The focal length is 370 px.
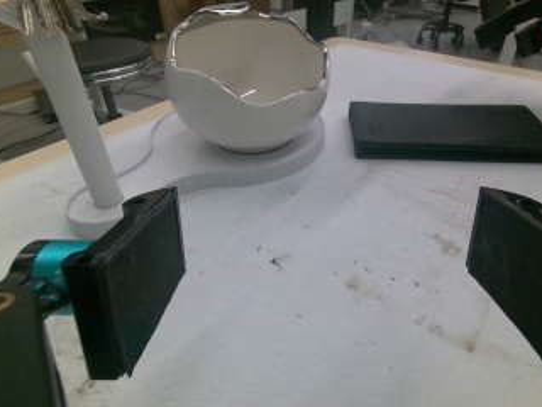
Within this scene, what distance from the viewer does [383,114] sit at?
0.37m

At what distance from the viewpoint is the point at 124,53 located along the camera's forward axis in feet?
3.48

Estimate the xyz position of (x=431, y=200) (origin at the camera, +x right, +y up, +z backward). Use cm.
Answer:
(12.6, 0.2, -28.2)

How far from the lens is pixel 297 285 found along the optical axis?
0.22m

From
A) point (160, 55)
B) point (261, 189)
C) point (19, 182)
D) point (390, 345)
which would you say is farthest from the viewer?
point (160, 55)

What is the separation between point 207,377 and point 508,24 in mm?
421

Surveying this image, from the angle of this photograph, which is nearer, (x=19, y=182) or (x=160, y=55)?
(x=19, y=182)

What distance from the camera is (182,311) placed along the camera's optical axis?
0.21 m

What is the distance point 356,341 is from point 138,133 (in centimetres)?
29.3

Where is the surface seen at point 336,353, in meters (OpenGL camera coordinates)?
(0.033, -0.076, -0.185)

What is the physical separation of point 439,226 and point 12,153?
1901 millimetres

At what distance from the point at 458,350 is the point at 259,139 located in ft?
0.65

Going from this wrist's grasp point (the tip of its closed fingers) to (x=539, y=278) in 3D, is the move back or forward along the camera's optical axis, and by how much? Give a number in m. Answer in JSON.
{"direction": "back", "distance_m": 0.040}

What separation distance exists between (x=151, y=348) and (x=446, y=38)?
3.60 m

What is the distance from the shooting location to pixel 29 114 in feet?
6.55

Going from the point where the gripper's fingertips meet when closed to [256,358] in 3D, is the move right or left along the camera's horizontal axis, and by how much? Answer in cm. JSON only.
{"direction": "left", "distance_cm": 2.4}

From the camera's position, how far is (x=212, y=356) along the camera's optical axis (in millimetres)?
188

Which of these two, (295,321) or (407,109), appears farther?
(407,109)

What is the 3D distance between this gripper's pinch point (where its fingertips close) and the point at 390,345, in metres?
0.11

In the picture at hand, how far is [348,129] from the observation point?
385 millimetres

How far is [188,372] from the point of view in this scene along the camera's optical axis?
7.16 inches

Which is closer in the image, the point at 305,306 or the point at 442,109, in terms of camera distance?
the point at 305,306

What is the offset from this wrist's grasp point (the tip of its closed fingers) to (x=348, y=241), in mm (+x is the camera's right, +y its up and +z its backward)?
(36, -19, -137)

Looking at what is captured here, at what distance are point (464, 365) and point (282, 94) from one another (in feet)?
0.88

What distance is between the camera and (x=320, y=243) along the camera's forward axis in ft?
0.82

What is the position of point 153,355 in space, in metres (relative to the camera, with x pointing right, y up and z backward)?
(-0.060, -0.077, -0.190)

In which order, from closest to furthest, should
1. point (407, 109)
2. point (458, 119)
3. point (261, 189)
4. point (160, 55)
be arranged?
point (261, 189), point (458, 119), point (407, 109), point (160, 55)
